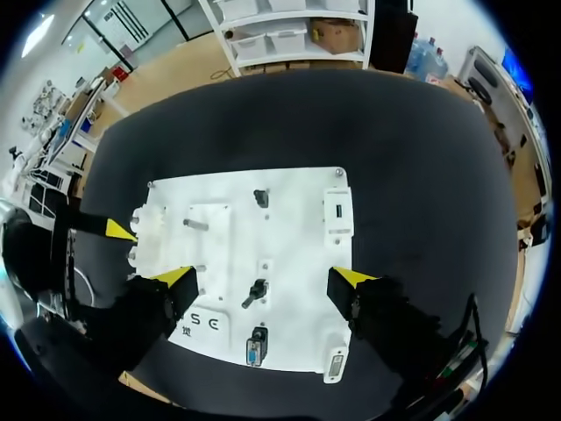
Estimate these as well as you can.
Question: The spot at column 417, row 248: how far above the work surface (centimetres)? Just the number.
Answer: 0.0

